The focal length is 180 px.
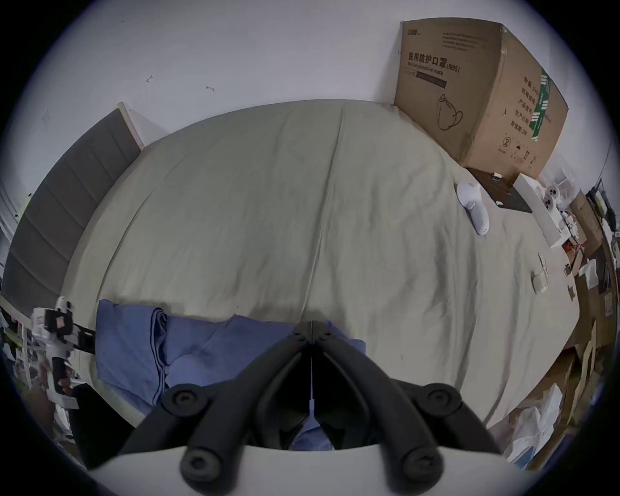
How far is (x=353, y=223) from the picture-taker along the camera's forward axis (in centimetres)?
27.5

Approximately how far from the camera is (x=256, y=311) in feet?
0.70

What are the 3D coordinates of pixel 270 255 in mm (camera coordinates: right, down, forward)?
(-56, 10, 254)

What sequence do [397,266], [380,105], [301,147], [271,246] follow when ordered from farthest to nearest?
[380,105] → [301,147] → [271,246] → [397,266]

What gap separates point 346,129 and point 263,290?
0.50m

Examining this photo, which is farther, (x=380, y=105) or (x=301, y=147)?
(x=380, y=105)

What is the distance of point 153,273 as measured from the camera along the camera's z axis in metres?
0.25

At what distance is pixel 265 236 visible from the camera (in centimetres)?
27.2

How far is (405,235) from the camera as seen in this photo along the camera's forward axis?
0.854ft

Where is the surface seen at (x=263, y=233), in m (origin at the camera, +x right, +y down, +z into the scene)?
(-0.072, -0.023, 0.275)

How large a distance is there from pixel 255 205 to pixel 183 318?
0.22 metres

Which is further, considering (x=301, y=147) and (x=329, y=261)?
(x=301, y=147)

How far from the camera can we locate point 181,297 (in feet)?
0.73

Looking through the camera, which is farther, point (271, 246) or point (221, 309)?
point (271, 246)

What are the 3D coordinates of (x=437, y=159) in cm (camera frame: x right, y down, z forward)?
(35.1, -24.4, 38.6)

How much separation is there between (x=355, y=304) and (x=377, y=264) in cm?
6.4

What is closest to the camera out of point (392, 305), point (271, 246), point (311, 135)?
point (392, 305)

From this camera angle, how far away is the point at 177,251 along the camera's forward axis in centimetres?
26.7

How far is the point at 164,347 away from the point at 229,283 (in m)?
0.14

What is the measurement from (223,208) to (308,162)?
20.0cm

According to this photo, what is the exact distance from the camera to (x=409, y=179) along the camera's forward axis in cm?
33.3

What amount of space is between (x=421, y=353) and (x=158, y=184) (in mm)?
706

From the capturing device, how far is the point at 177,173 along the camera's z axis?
1.363 feet
